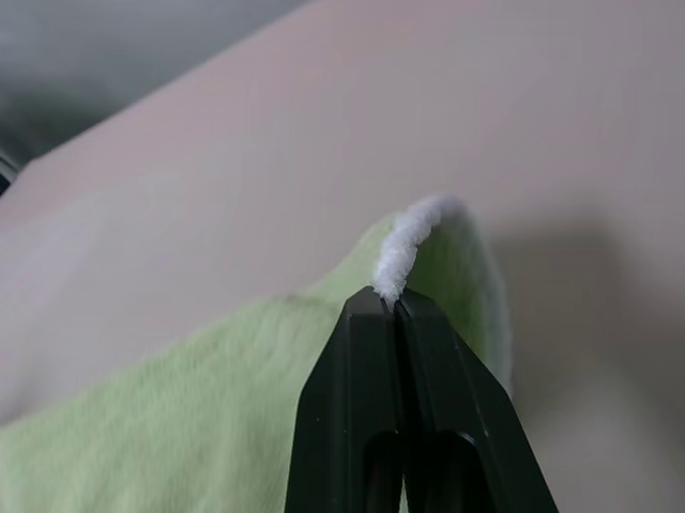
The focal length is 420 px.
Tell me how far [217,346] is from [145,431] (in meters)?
0.056

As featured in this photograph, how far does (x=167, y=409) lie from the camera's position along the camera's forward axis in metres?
0.210

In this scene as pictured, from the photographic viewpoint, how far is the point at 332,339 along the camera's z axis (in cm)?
7.4

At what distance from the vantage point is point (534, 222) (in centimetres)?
16.3

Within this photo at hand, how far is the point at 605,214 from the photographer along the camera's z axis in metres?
0.153

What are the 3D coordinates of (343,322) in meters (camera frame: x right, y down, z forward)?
(0.001, 0.012, 0.076)

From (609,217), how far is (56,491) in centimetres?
29.6

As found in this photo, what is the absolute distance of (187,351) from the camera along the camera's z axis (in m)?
0.225

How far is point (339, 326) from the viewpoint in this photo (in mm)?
76

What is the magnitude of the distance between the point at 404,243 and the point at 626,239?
99mm

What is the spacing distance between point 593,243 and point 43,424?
31.6 cm

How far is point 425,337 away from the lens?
71 millimetres

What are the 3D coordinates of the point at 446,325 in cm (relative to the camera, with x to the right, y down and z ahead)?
(1.9, 1.2, 7.4)

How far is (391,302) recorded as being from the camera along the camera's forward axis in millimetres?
84

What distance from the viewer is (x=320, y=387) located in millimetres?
66

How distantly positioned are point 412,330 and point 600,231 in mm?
115

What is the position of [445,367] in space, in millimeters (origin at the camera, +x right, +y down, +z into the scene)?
(17, 17, 66)
